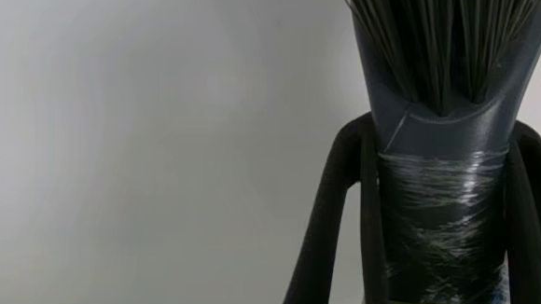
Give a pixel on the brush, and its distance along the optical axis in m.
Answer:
[446,127], 0.095 m

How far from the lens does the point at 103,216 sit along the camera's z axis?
0.227 m

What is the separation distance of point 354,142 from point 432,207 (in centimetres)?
2.1

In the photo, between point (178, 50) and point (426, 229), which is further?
point (178, 50)

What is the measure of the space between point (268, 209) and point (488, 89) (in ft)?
0.445

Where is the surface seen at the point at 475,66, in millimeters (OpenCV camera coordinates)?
(31, -13, 88)

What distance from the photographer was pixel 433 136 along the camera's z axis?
0.096m

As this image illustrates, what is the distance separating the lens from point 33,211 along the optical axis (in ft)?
0.761

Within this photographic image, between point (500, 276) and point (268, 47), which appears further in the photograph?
point (268, 47)

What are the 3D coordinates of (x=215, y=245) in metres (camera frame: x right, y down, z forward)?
(-0.018, 0.033, 0.219)

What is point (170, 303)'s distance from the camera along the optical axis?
0.216m

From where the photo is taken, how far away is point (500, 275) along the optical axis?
0.103m

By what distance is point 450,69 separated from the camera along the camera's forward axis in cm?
9.0

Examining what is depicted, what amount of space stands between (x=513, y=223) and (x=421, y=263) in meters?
0.018

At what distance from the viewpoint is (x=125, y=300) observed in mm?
219

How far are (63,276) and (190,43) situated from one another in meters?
0.095

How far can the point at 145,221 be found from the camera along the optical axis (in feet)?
0.737

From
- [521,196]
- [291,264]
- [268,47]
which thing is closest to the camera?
[521,196]
